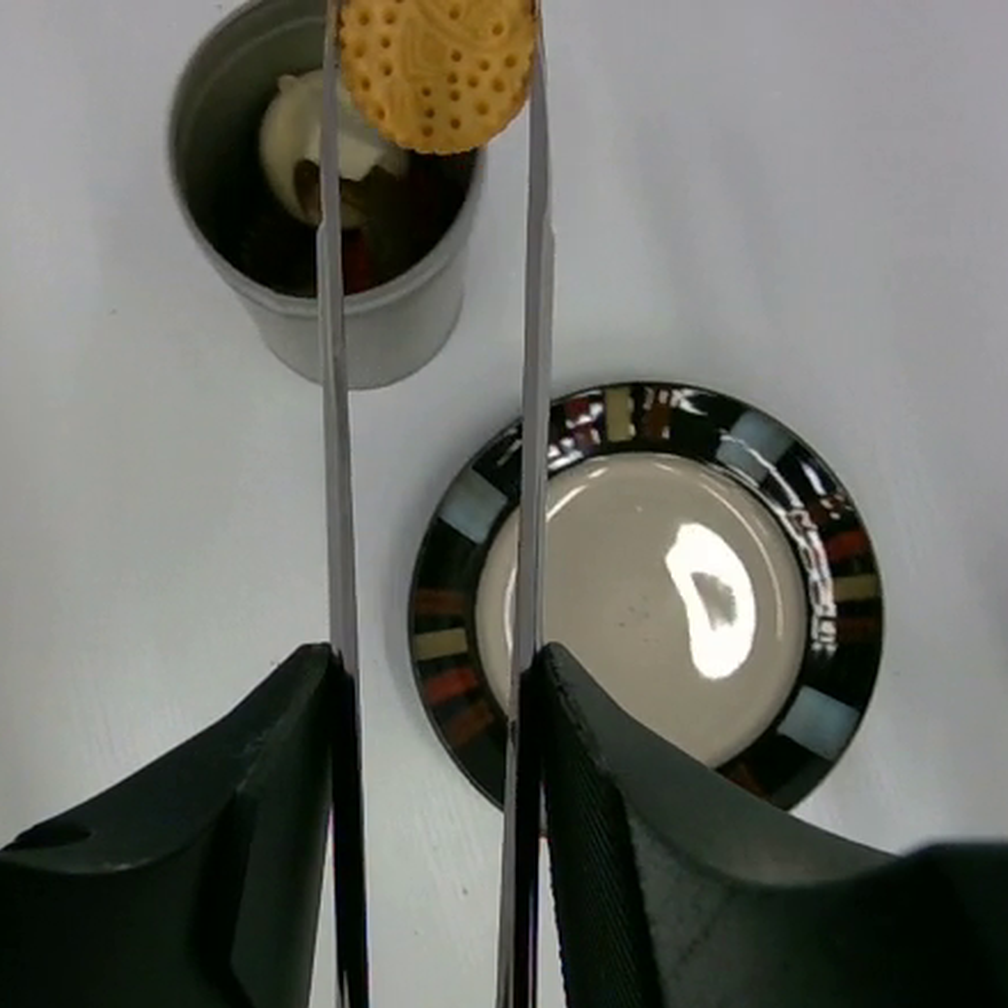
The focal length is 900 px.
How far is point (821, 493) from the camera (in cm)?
42.0
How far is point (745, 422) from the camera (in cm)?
42.0
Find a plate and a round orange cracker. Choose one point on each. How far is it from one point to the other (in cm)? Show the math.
Plate: at (713, 567), depth ≈ 43.3 cm
Round orange cracker: at (438, 69), depth ≈ 20.1 cm
Gap across the image ≈ 17.9 cm
Depth gap = 43.3 - 20.1 = 23.2 cm
Distance = √(gap across the image² + depth gap²) = √(17.9² + 23.2²) = 29.3 cm
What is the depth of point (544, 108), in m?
0.420
